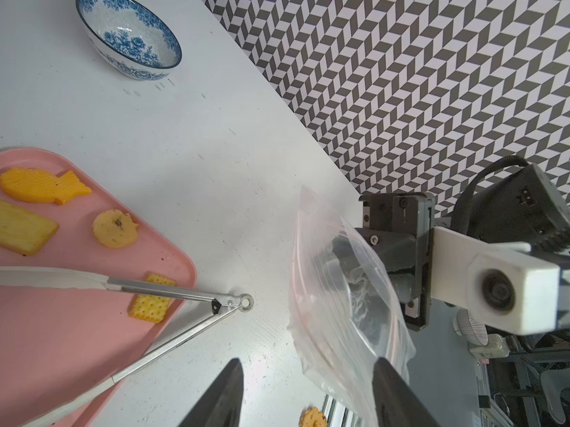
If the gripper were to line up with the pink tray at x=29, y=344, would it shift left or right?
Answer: left
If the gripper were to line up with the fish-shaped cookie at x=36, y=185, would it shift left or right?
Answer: left
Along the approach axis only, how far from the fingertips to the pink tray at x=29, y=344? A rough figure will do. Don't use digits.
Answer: eight centimetres
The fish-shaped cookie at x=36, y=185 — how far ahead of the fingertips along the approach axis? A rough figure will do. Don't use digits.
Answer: seventeen centimetres
